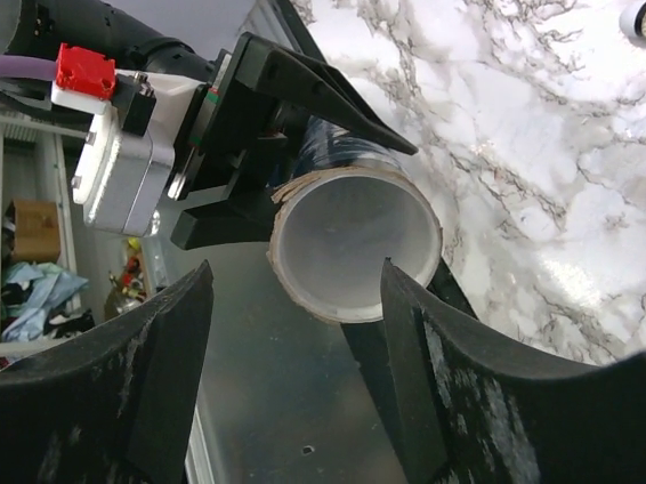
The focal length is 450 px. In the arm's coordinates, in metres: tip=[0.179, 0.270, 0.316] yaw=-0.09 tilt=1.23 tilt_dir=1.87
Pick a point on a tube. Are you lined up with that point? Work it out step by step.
Tube: at (353, 212)
Where the gripper would land if lowered straight down: (585, 282)
Error right in the image ≈ -0.011 m
Error up in the image ≈ 0.026 m
Image right, in the arm's axes = (cos(yaw), sin(yaw)) = (cos(-0.09), sin(-0.09)) = (0.996, -0.090)
Image up, in the arm's axes = (-sin(yaw), cos(yaw)) = (0.090, 0.996)
Move = error right × image right + error up × image up = -0.011 × (0.996, -0.090) + 0.026 × (0.090, 0.996) = (-0.009, 0.027) m
New position = tip + move = (0.179, 0.270) + (-0.009, 0.027) = (0.170, 0.297) m
Length of the move = √((-0.009)² + 0.027²) = 0.028 m
Lined up (within 0.02 m)? 0.028 ≥ 0.02, so no
